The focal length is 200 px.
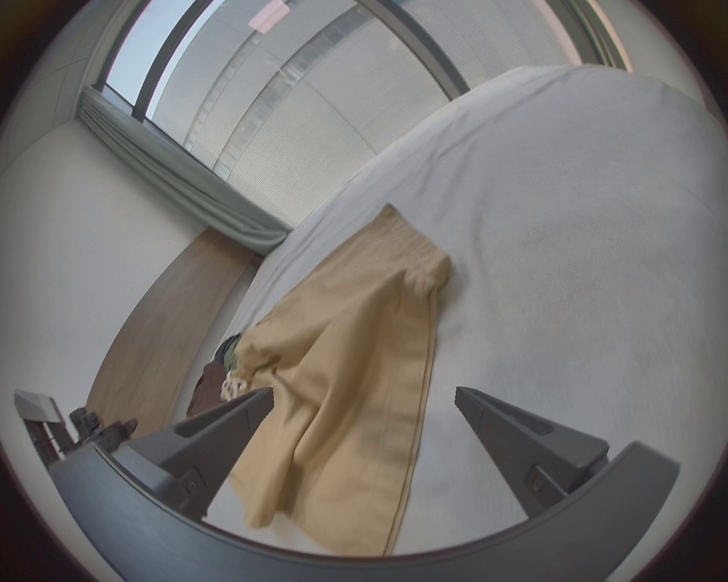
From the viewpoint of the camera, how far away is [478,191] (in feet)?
0.651

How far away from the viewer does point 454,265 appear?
166mm

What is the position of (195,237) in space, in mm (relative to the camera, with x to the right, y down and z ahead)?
(-1102, -359, 1027)

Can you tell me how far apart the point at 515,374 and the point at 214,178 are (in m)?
1.475

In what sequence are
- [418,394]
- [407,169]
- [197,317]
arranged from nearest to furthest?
[418,394]
[407,169]
[197,317]

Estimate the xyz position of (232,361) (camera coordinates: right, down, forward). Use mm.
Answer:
(-327, 176, 424)

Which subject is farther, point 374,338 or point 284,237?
point 284,237

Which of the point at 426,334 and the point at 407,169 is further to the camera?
the point at 407,169

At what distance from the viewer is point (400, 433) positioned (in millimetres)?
116

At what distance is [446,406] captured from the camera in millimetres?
109

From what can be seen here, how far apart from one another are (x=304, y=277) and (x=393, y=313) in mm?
348

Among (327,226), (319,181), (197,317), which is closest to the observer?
(327,226)

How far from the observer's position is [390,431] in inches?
4.75

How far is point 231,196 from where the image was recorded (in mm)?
999

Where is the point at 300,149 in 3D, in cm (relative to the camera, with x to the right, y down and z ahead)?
(-36.1, -82.3, 95.5)

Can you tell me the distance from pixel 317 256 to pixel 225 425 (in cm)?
44.6

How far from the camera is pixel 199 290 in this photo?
913 millimetres

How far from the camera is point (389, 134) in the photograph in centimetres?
90.3

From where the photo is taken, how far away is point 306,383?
0.558 feet

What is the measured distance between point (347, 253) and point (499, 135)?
0.341 metres

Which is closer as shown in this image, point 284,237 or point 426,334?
point 426,334

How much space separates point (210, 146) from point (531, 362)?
1645 mm

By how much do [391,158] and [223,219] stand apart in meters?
1.083
